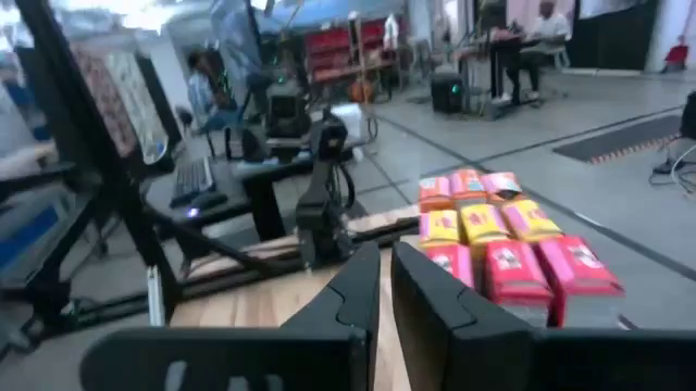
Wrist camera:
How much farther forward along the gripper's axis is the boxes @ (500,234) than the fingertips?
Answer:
About 208mm.
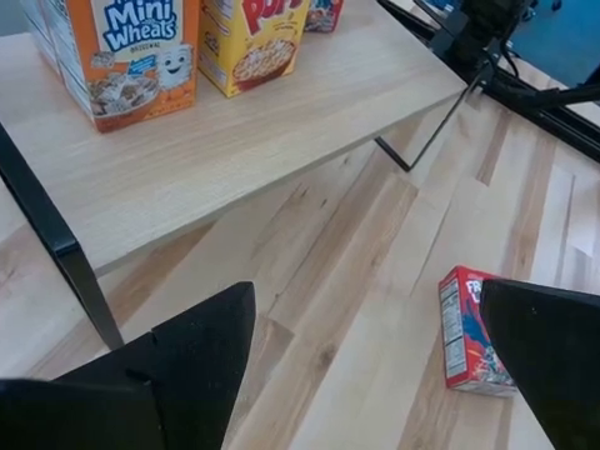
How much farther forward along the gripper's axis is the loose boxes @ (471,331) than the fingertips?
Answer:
About 248mm.
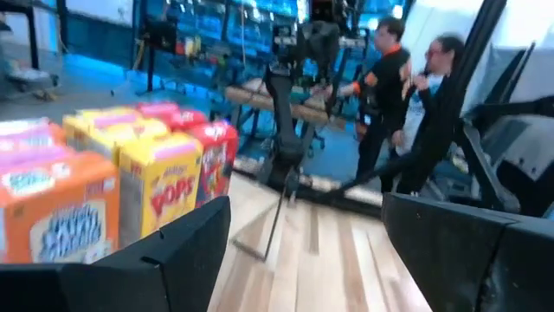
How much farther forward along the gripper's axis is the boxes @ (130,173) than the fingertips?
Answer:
About 144mm.
